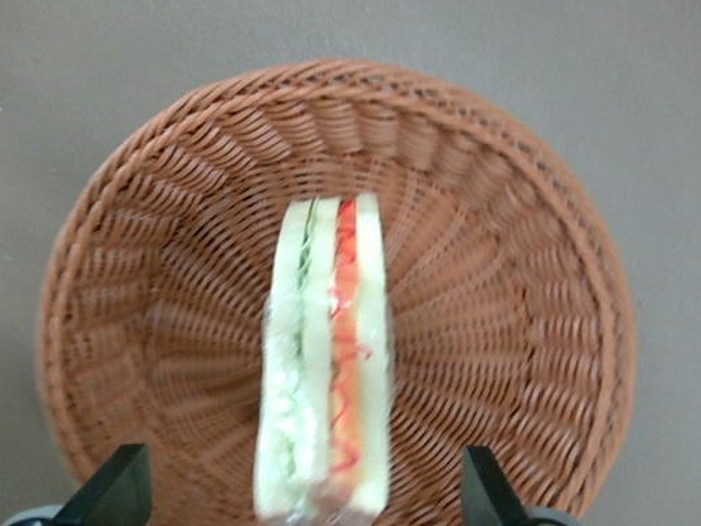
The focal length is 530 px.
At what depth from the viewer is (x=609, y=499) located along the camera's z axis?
1.054ft

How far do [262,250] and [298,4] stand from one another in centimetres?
13.3

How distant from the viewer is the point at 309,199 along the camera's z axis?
288mm

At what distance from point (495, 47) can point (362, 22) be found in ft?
0.24

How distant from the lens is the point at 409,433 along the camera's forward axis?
30.7 cm

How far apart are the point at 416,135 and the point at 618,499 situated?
10.01 inches

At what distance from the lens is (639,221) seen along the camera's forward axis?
0.980 feet

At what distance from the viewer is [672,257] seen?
0.30 meters

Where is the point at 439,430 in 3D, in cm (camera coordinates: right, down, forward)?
(5.2, 9.8, 30.7)

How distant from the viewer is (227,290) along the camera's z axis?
296mm

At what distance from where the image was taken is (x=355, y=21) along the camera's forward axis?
0.947 feet

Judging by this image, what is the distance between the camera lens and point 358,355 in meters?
0.21

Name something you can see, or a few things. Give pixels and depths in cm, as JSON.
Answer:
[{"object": "woven basket", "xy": [497, 221], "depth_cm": 28.0}, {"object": "sandwich", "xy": [325, 360], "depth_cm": 21.3}]

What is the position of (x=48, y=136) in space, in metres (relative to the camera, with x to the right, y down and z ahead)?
(-0.170, -0.071, 0.300)

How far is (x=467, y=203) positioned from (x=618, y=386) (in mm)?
117

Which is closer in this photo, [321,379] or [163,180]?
[321,379]

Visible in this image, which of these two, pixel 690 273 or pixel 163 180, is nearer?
pixel 163 180

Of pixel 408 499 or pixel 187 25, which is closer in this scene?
pixel 187 25
